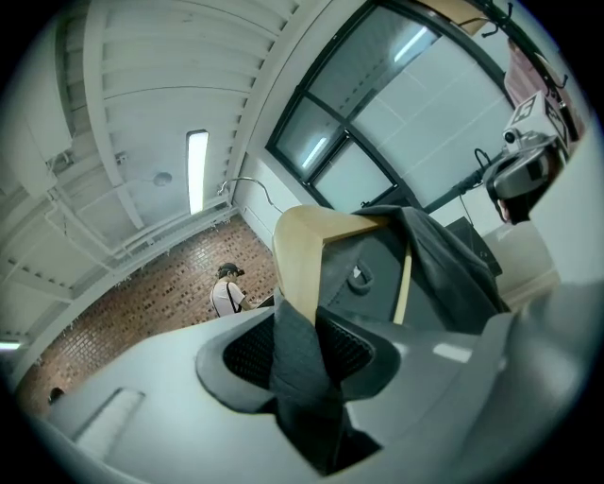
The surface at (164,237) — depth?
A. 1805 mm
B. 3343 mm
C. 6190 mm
A

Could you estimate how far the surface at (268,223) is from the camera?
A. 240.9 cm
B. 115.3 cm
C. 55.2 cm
A

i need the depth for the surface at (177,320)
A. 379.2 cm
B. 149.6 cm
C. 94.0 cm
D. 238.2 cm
B

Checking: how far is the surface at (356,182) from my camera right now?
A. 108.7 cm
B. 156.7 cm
B

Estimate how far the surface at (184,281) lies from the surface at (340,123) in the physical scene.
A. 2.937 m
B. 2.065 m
A

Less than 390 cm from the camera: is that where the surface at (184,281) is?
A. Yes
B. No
A

